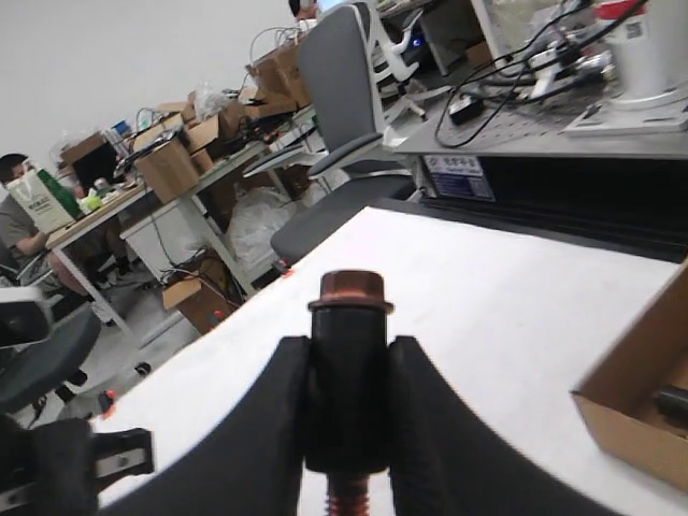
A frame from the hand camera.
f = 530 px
Where along the depth axis is the sleeved bolt seen at (349, 294), counting from the camera?
A) 0.22 m
B) 0.11 m
Answer: B
Along the viewing direction, how far away is point (232, 183)?
A) 4.73 m
B) 2.39 m
C) 1.70 m
D) 3.36 m
Answer: B
Tell me which of point (667, 332) and point (112, 58) is more distant from the lens.
A) point (112, 58)
B) point (667, 332)
Answer: A
What is the depth value of point (506, 359)?
A) 0.76 m
B) 2.48 m
C) 0.42 m
D) 1.37 m
Answer: C
How far is the sleeved bolt seen at (349, 294) located from point (506, 359)?
A) 0.61 m
B) 0.34 m
Answer: B
Identify whichever of point (587, 284) and point (203, 239) lies farther from the camera.
A) point (587, 284)
B) point (203, 239)
Answer: B
Range to point (144, 102)?
A) 1.40 m
B) 6.52 m
C) 3.02 m
D) 14.08 m
Answer: C
what's the real distance point (203, 239) to point (144, 102)
A) 0.85 m
B) 1.26 m
Answer: B
